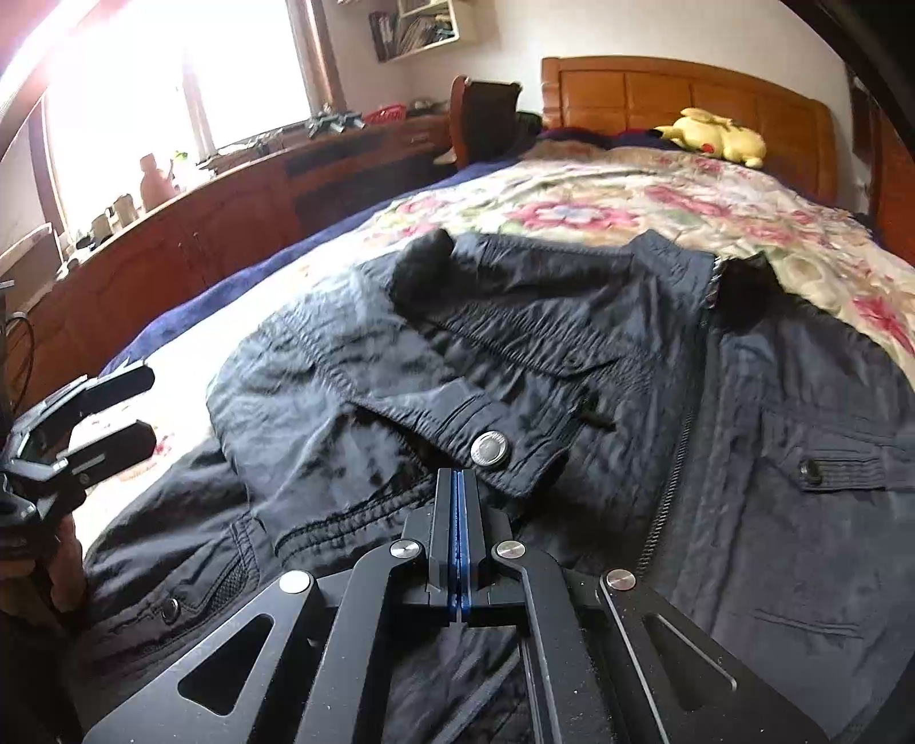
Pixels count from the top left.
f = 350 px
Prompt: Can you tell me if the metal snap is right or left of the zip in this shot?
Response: left

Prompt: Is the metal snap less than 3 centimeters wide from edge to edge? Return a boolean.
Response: true

